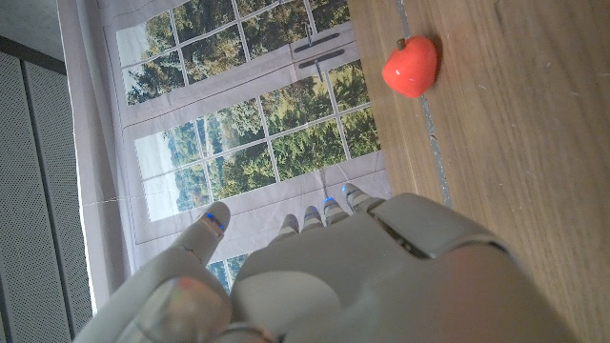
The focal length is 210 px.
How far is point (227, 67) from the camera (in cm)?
61.3
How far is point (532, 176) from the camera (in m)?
0.161
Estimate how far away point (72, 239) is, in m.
1.097
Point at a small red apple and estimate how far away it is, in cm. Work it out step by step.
Location: (412, 65)
Opposite edges: (391, 53), (436, 77)
Size in pixels = sqrt((436 - 391)^2 + (77 - 53)^2) = 51 px
True size: about 5.7 cm
Distance from the camera = focal length * true size / size in pixels = 210 * 5.7 / 51 = 23.5 cm
